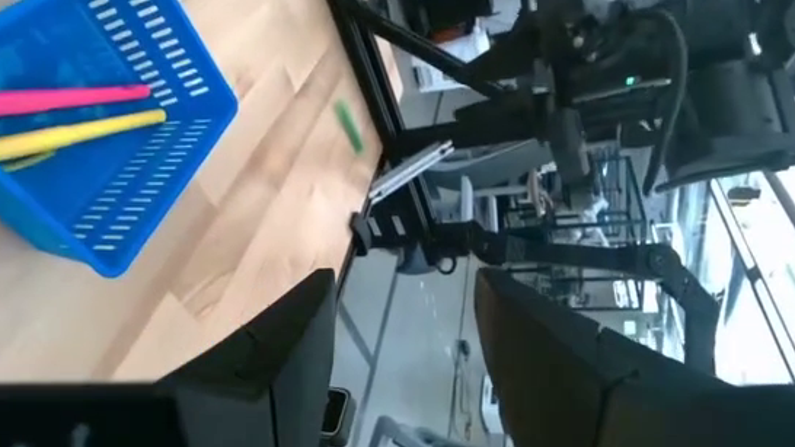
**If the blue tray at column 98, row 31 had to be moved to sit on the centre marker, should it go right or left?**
right

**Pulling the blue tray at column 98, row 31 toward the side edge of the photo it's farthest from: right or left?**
right

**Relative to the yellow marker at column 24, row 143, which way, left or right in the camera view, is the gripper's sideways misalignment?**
right

